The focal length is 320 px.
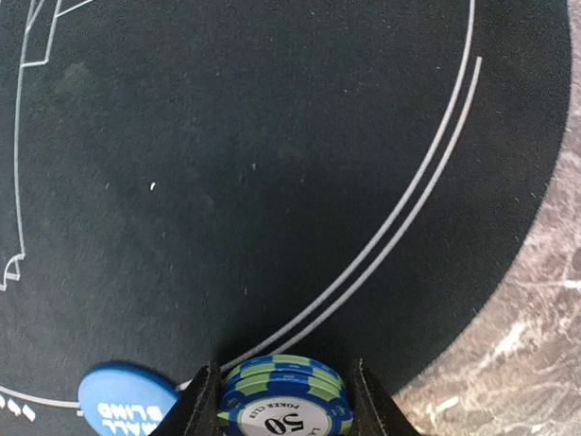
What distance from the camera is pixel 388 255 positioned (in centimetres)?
9.3

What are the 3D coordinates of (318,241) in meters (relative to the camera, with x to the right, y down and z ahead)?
(0.008, 0.007, 0.090)

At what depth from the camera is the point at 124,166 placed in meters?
0.082

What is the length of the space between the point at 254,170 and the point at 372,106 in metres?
0.037

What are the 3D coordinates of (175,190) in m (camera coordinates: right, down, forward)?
(-0.032, -0.008, 0.085)

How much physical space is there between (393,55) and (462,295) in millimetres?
80

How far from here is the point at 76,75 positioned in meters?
0.076

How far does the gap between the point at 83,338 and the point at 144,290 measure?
34 mm

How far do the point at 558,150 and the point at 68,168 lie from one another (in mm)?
169

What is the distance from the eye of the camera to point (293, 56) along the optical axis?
80 millimetres

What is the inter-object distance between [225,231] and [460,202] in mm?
71

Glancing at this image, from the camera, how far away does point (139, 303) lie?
90 millimetres

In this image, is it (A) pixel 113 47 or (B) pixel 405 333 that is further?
(B) pixel 405 333

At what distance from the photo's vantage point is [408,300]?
3.79 inches

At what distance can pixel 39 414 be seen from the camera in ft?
0.325

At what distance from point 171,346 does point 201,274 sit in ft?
0.093

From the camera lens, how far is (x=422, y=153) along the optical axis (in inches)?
3.45

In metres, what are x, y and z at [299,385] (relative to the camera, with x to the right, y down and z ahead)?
(0.002, 0.043, 0.076)

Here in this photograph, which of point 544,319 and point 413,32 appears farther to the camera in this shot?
point 544,319

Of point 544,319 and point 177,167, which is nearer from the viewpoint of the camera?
point 177,167

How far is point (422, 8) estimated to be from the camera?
7.9cm
